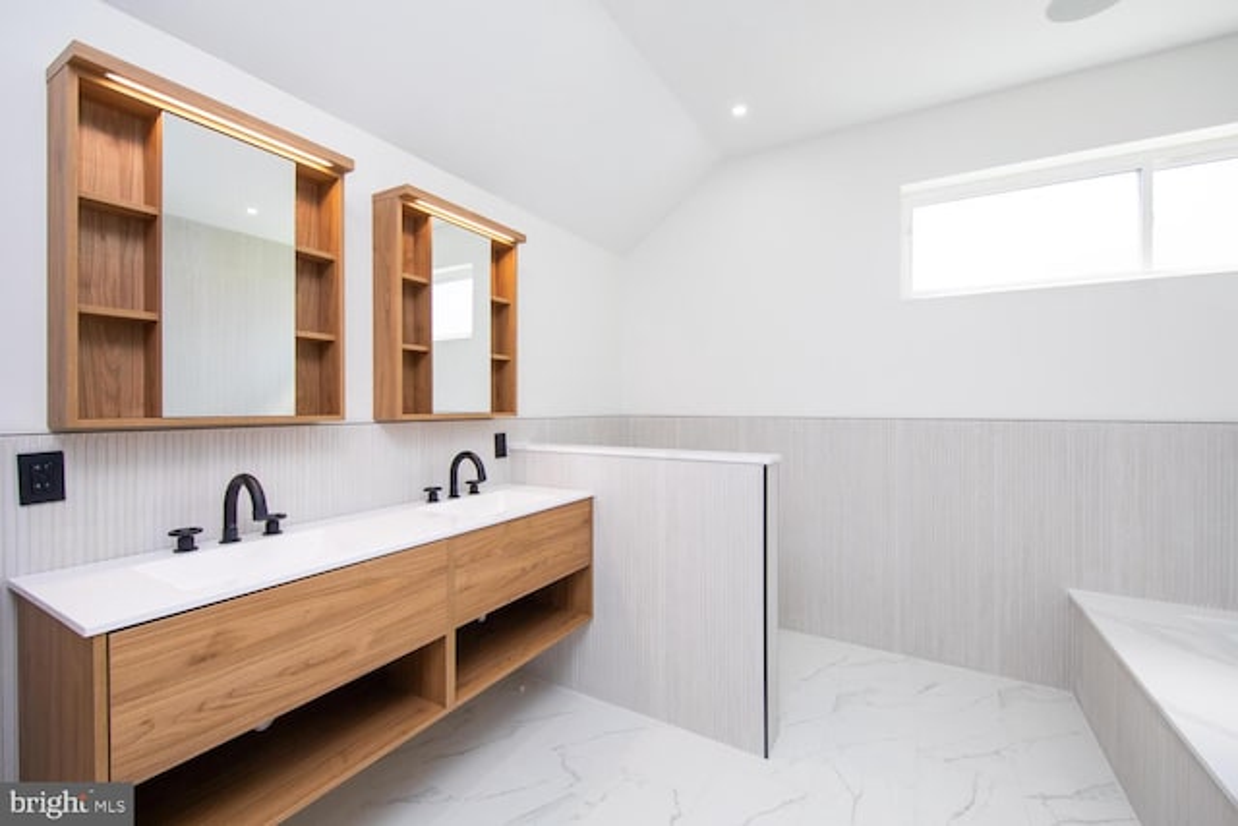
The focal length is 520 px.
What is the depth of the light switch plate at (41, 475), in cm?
115.4
